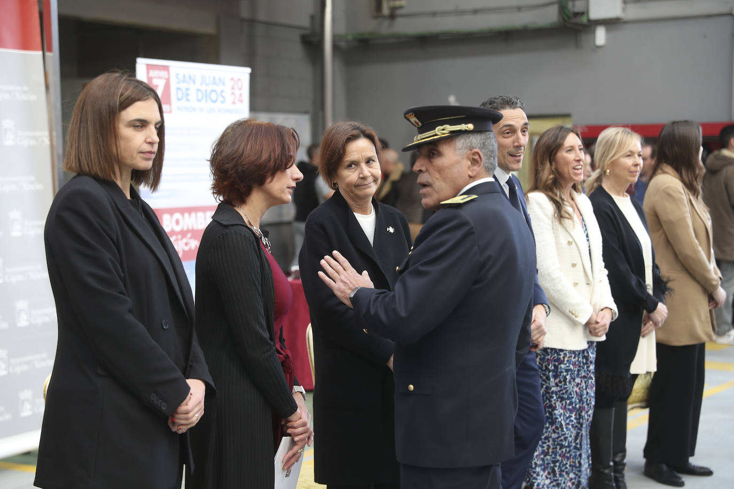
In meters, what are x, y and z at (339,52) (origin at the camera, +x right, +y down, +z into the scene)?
(-0.45, -3.16, 12.77)

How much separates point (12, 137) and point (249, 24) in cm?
738

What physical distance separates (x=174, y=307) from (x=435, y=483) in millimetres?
856

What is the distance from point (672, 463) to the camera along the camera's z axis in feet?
13.3

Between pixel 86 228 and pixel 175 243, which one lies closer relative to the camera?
pixel 86 228

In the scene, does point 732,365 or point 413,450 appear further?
point 732,365

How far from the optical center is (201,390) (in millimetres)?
2018

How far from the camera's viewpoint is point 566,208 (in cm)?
337

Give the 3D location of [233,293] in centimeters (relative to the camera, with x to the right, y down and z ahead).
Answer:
(-37, 14, 214)

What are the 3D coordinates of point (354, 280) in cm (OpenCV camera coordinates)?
(-3, 10, 225)

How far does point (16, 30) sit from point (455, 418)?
10.4 ft

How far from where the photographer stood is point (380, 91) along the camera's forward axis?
1250 centimetres

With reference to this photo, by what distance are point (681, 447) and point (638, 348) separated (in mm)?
725

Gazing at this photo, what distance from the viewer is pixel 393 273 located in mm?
2754

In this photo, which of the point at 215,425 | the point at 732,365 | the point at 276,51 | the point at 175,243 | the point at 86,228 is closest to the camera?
the point at 86,228

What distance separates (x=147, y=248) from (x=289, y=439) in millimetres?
751

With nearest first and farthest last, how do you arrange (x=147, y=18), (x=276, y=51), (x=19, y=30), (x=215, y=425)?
(x=215, y=425), (x=19, y=30), (x=147, y=18), (x=276, y=51)

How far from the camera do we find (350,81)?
42.0 ft

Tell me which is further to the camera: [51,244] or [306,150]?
[306,150]

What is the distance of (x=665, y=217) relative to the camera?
4.04 metres

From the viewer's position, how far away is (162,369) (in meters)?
1.88

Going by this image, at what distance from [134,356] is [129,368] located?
3 centimetres

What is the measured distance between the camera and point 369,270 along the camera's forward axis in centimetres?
269
